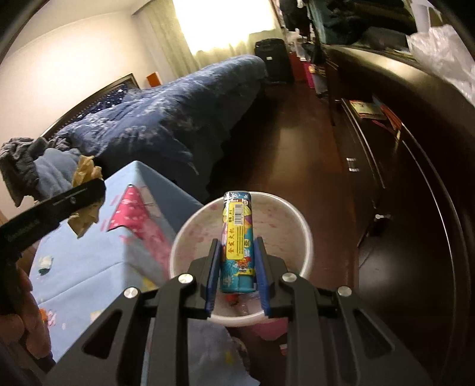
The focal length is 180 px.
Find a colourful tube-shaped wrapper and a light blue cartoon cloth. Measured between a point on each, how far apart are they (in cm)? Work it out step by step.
Colourful tube-shaped wrapper: at (238, 272), depth ~ 10.8 cm
Light blue cartoon cloth: at (91, 270), depth ~ 19.1 cm
Gap in the image plane ~ 22.7 cm
Depth gap = 19.1 - 10.8 = 8.3 cm
Distance = sqrt(gap in the image plane**2 + depth gap**2) = sqrt(22.7**2 + 8.3**2) = 24.2 cm
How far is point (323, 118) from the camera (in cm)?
126.9
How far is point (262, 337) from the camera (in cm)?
36.9
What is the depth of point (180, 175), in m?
0.672
